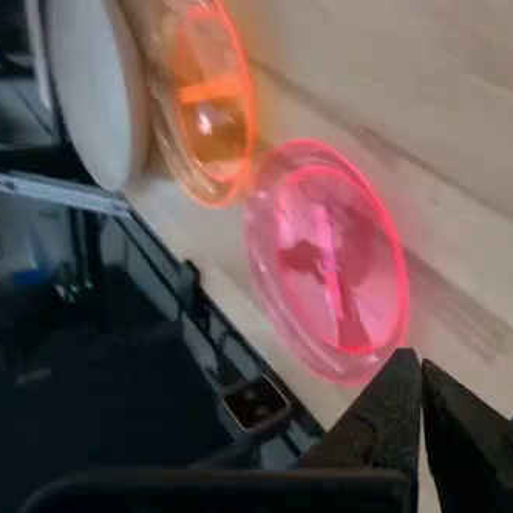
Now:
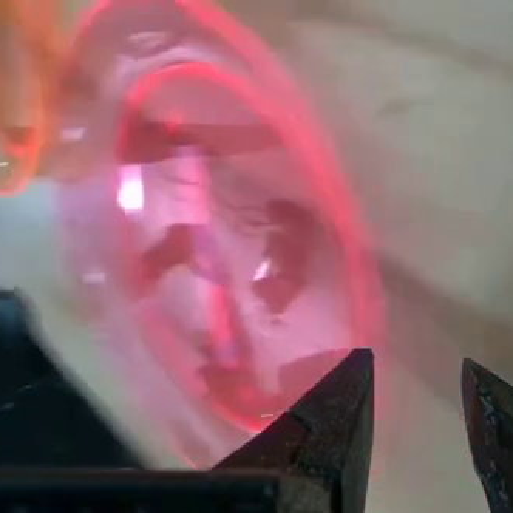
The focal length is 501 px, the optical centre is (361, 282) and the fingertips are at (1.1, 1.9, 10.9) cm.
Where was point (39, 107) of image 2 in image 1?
[241, 175]
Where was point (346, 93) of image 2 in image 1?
[413, 195]
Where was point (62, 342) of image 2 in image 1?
[221, 296]
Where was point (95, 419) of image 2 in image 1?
[237, 346]
